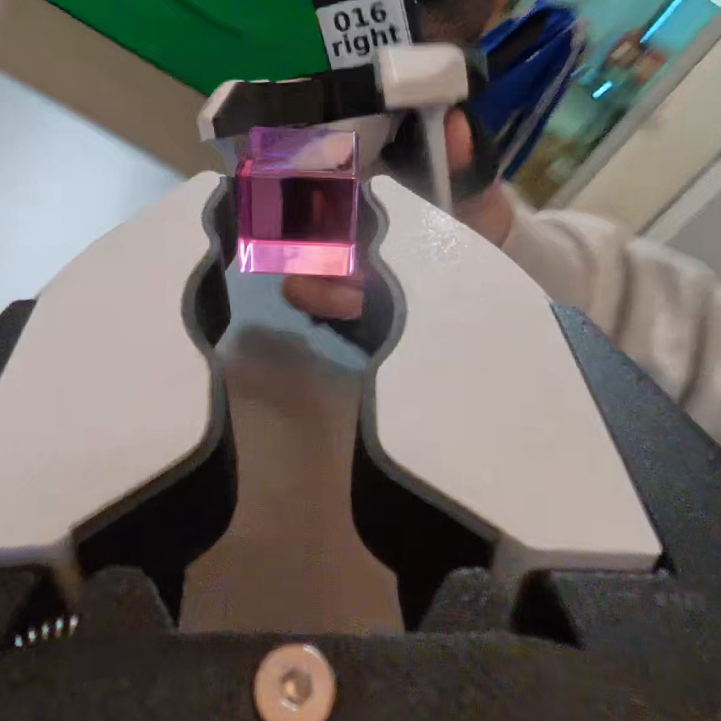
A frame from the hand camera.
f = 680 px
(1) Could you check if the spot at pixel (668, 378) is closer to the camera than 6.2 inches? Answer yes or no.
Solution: no
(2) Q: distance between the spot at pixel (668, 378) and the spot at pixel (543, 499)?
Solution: about 12.1 inches
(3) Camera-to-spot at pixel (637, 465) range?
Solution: about 3.0 inches
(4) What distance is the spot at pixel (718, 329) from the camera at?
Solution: about 14.2 inches
